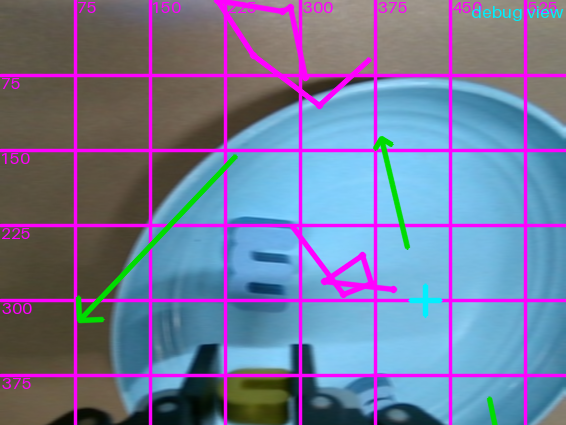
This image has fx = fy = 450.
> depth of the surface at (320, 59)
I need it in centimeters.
roughly 14.9 cm
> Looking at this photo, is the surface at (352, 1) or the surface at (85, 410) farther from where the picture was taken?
the surface at (352, 1)
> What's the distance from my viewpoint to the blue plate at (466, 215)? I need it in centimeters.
roughly 17.9 cm
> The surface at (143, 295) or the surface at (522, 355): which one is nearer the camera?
the surface at (143, 295)
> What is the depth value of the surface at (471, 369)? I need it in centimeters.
roughly 21.3 cm
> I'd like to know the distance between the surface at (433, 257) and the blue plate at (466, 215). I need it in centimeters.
roughly 2.2 cm
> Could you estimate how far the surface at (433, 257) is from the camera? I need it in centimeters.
roughly 18.6 cm
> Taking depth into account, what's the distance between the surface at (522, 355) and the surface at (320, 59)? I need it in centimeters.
roughly 16.5 cm
